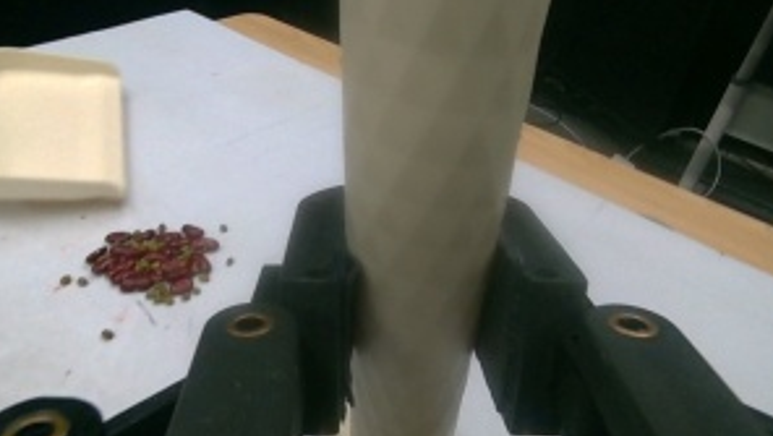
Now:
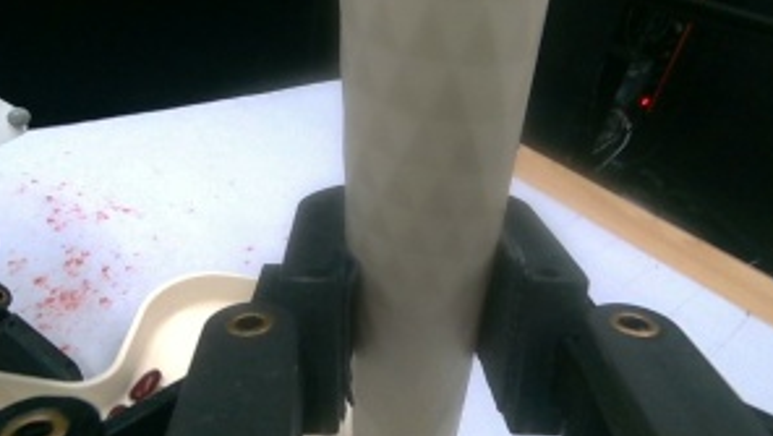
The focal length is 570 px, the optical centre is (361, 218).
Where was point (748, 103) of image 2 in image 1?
[620, 0]
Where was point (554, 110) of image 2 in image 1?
hidden
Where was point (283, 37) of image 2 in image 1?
out of view
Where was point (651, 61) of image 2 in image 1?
out of view
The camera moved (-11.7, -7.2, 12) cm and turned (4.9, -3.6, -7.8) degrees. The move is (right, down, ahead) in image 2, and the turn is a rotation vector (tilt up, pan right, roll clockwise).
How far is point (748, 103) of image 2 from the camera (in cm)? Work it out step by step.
Match in image 1: (620, 0)
Lens distortion: small
Without the rotation = (620, 0) rotated by (-4.9, 3.6, 7.8) degrees = (681, 87)
Shift in x = 681 - 748 = -67 px
Pixels from centre = 681 - 361 = 320 px
Depth = (focal length * move right - pixels from centre * move ahead) / shift = (570 * (-11.7) - 320 * 12) / (-67) = (-6669 - 3840) / (-67) = -10509 / (-67) = 156.9 cm
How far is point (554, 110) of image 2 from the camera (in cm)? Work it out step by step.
Match in image 1: hidden, so can't triangulate
Estimated depth ~ 150.6 cm
